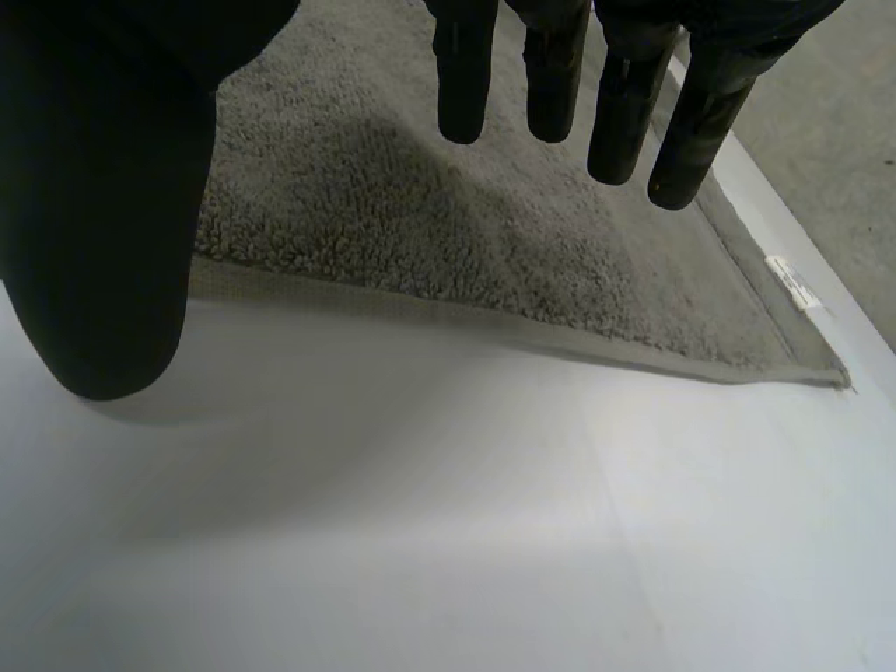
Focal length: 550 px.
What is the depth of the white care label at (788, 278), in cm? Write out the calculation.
Physical span ≈ 4.3 cm
Edge pixels: (772, 257), (811, 307)
Span in pixels = √((811 - 772)² + (307 - 257)²) = 63 px
Depth = focal length × physical span / span in pixels = 550 × 4.3 / 63 = 37.5 cm
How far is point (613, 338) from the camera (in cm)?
20.5
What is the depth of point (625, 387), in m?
0.198
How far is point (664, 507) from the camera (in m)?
0.178
